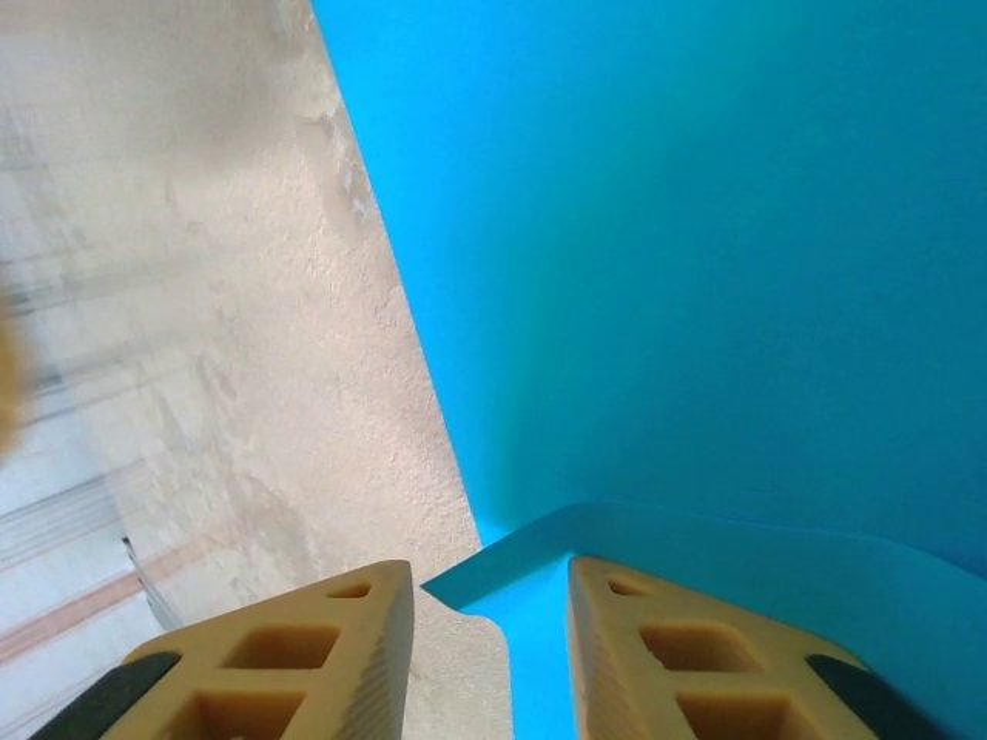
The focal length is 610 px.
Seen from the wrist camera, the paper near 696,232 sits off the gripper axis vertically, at 2.3 in up.
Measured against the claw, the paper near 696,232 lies right.
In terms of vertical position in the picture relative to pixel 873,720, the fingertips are further up.
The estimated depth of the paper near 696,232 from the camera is 2.3 in.
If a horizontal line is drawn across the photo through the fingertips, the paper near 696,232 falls above it.
